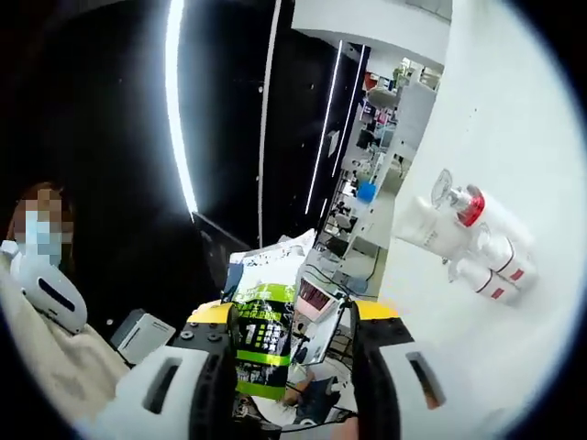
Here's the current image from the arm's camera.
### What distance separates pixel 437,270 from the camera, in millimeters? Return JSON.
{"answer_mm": 327}

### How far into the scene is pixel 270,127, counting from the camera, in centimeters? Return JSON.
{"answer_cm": 286.6}

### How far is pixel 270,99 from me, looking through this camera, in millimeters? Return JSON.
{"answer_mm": 2540}

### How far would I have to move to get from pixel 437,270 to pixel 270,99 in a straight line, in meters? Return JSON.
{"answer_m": 3.019}

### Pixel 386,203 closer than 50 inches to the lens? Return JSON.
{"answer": false}

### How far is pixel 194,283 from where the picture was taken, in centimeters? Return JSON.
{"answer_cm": 272.1}

